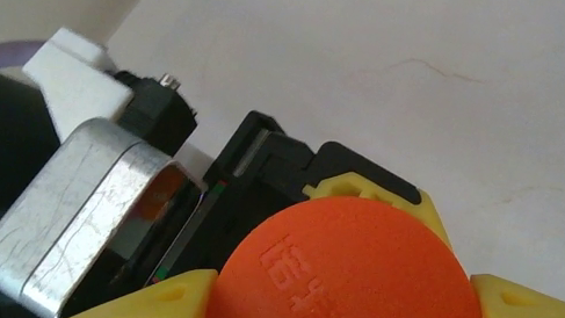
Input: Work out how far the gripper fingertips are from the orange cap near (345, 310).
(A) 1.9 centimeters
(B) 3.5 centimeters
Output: A
